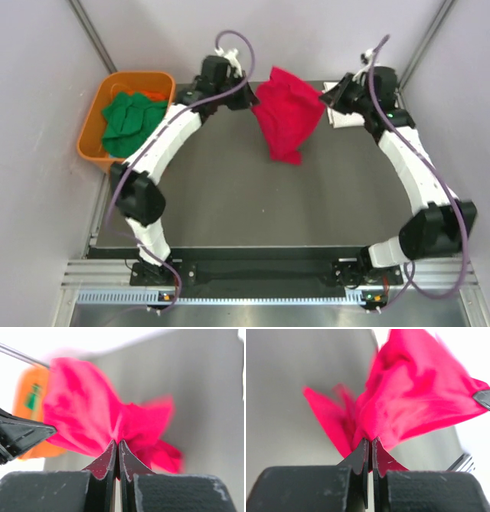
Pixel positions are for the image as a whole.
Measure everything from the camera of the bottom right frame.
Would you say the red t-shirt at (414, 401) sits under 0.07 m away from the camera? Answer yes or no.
no
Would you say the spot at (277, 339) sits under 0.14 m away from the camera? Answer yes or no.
no
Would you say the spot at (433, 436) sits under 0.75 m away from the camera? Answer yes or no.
yes
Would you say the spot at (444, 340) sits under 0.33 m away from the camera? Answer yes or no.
no
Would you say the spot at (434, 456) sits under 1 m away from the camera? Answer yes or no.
yes
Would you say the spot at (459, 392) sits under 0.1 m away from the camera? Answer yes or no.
no
